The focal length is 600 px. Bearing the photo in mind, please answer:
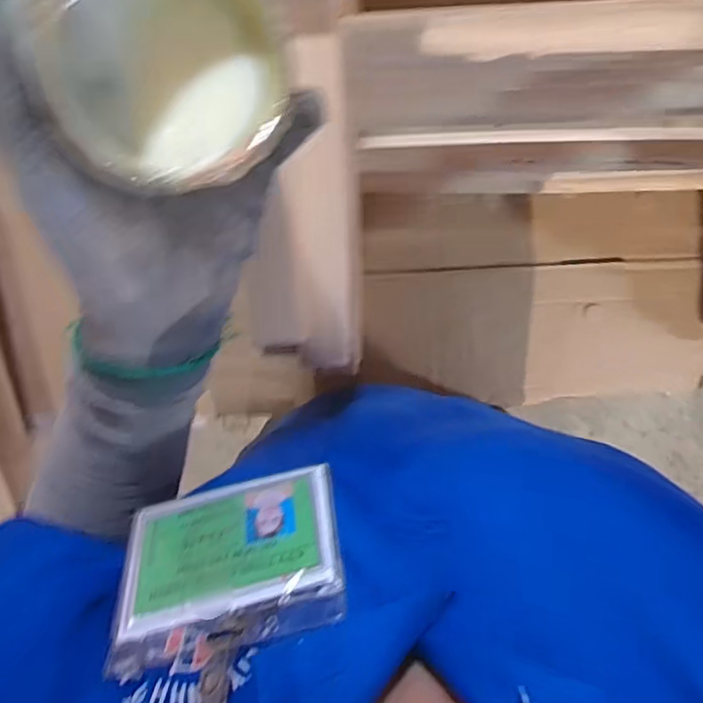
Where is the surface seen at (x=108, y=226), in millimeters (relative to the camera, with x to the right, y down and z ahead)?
(-89, -46, 220)

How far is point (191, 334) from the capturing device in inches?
10.38

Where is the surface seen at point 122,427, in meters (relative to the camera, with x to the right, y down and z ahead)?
(-0.110, 0.036, 0.288)

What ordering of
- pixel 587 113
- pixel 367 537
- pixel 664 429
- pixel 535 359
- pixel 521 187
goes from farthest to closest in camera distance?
pixel 664 429 → pixel 535 359 → pixel 521 187 → pixel 587 113 → pixel 367 537

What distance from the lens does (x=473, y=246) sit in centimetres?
65.2

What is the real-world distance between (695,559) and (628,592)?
36 millimetres

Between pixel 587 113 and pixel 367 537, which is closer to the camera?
pixel 367 537

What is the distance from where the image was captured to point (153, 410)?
28.8 centimetres

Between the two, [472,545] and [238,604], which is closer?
[238,604]

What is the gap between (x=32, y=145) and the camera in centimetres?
19.9

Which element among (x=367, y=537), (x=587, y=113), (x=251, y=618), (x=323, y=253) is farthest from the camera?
(x=587, y=113)

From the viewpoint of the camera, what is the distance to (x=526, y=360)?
673 mm

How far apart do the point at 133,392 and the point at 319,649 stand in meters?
0.138

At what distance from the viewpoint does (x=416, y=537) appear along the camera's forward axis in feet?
0.922

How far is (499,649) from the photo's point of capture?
227mm

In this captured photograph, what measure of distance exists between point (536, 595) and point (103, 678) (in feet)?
0.591

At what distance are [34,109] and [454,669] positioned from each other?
0.780 ft

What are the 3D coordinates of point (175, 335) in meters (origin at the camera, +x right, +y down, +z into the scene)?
(-0.076, -0.007, 0.258)

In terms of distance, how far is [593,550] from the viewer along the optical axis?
280 millimetres

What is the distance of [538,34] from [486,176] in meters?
0.288

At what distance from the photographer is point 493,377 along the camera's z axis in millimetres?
680

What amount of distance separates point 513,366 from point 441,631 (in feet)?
1.575

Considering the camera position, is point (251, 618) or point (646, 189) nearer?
point (251, 618)
